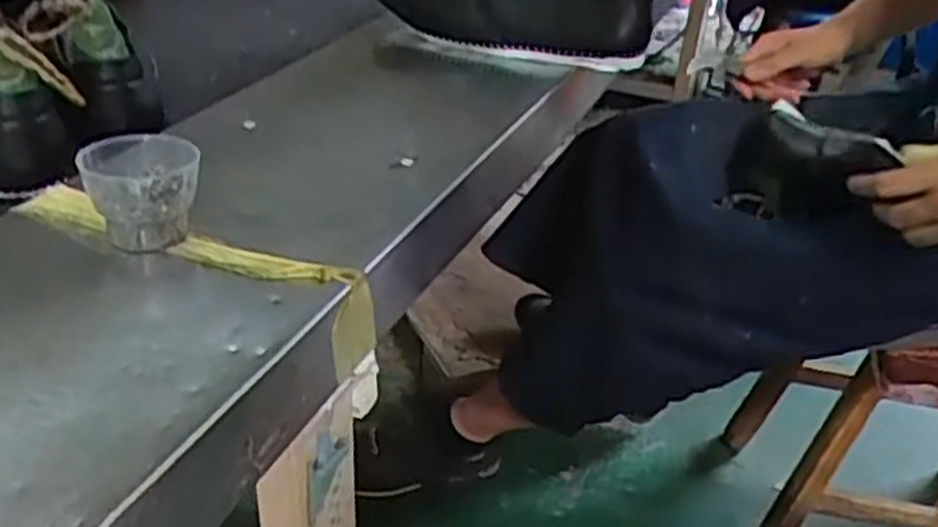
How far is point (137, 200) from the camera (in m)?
0.476
